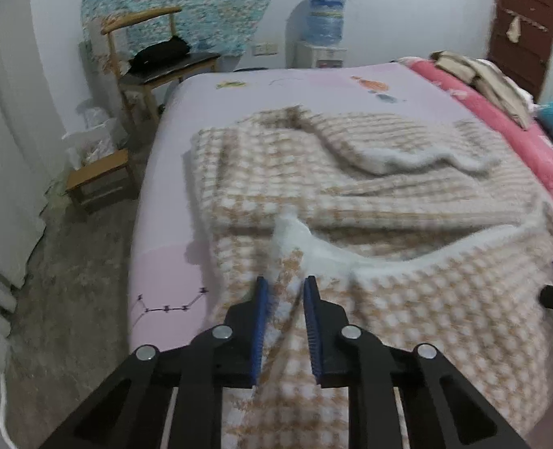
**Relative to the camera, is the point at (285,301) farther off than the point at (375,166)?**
no

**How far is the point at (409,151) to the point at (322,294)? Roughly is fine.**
It comes to 16 centimetres.

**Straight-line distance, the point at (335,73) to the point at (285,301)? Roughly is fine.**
54 centimetres or so.

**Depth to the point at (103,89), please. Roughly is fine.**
I'd estimate 110 centimetres.

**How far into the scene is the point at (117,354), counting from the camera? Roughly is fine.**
It's about 53 centimetres away.

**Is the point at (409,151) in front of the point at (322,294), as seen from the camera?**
no

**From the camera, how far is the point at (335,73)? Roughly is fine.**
Depth: 48 centimetres.

